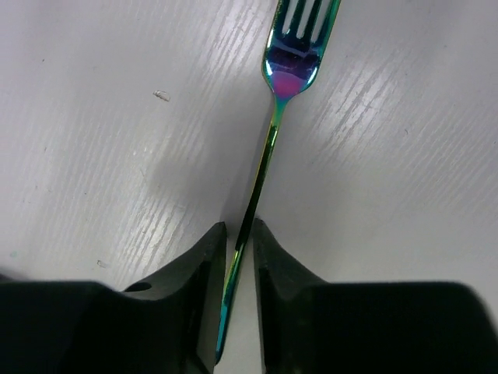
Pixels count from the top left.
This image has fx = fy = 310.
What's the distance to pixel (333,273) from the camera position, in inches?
Its depth is about 6.0 inches.
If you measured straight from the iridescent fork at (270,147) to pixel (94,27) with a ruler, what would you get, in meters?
About 0.085 meters apart.
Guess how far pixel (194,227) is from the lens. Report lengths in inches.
I'd say 5.8 inches.
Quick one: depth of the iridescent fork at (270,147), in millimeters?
Looks like 132 millimeters.
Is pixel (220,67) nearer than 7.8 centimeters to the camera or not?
no
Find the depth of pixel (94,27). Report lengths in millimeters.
Depth: 121 millimeters.
